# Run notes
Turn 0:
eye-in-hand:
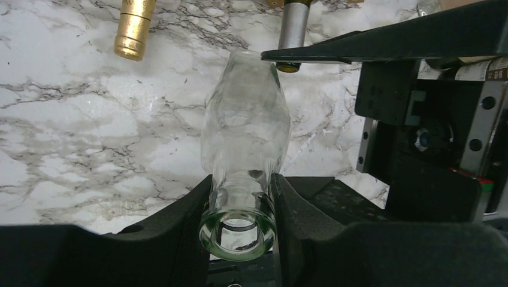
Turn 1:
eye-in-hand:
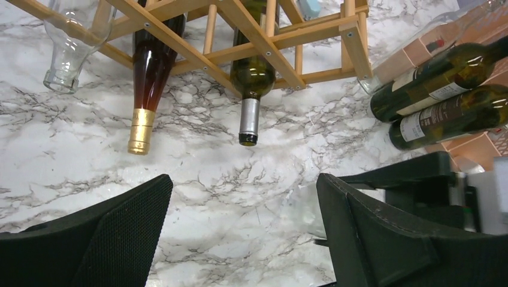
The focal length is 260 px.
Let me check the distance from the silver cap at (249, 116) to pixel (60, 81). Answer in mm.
232 millimetres
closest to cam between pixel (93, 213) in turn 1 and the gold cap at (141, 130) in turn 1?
pixel (93, 213) in turn 1
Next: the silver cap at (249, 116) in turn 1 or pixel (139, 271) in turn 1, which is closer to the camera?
pixel (139, 271) in turn 1
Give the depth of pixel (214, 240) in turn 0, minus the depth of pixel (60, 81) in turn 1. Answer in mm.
-162 millimetres
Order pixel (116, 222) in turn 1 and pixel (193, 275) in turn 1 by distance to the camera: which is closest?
pixel (116, 222) in turn 1
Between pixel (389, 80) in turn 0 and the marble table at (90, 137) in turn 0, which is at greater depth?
the marble table at (90, 137) in turn 0
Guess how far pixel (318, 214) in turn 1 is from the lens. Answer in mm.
477 millimetres
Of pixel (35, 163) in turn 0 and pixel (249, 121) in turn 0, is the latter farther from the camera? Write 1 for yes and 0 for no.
0
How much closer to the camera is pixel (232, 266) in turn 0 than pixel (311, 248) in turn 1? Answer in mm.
97 millimetres
